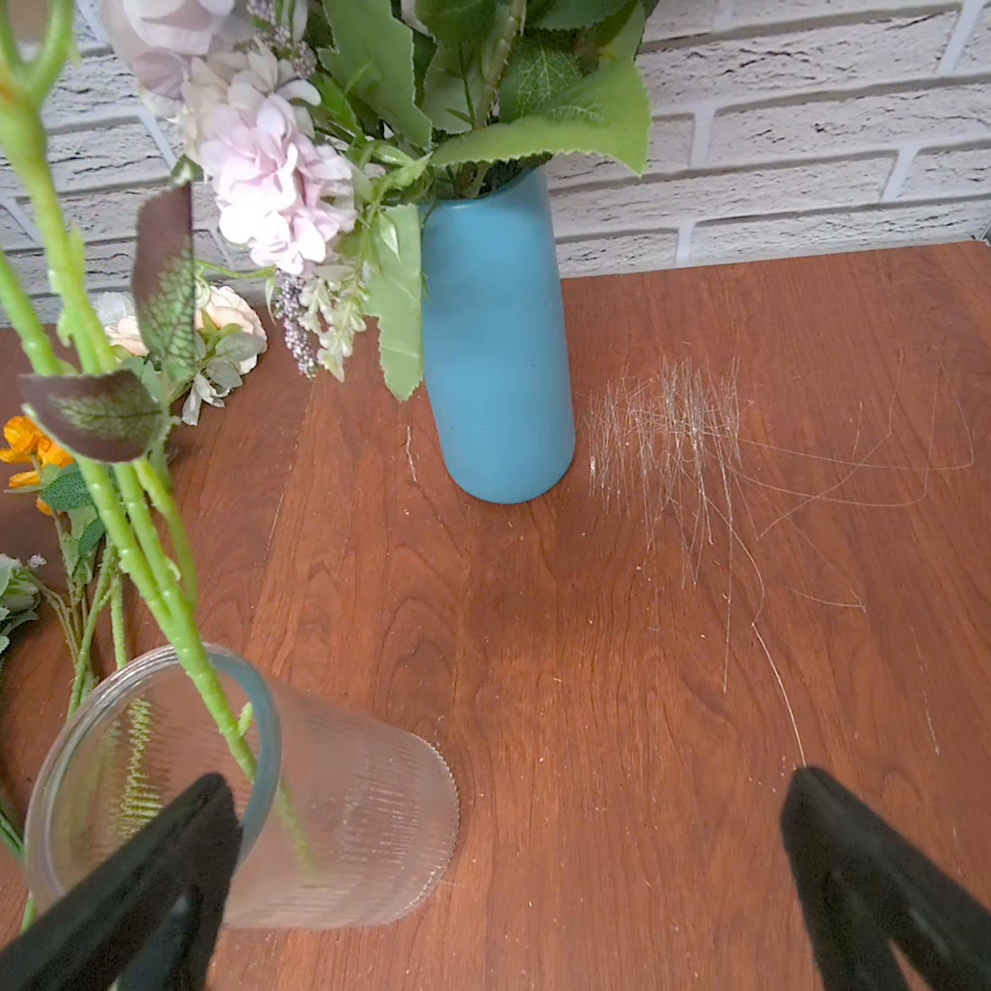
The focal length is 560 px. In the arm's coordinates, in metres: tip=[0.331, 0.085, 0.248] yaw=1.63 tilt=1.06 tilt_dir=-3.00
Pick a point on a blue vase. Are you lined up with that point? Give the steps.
Blue vase: at (500, 386)
Going straight down, the gripper lands at: (571, 849)
Error right in the image ≈ -0.019 m
Error up in the image ≈ 0.201 m
Image right, in the arm's axes = (cos(yaw), sin(yaw)) = (cos(1.63), sin(1.63)) = (-0.059, 0.998)
Image up, in the arm's axes = (-sin(yaw), cos(yaw)) = (-0.998, -0.059)
Move = error right * image right + error up * image up = -0.019 * (-0.059, 0.998) + 0.201 * (-0.998, -0.059) = (-0.199, -0.031) m
Target = tip + move = (0.331, 0.085) + (-0.199, -0.031) = (0.132, 0.054) m
Distance to move = sqrt((-0.199)^2 + (-0.031)^2) = 0.201 m
Lined up (within 0.02 m)? 0.201 >= 0.02, so no
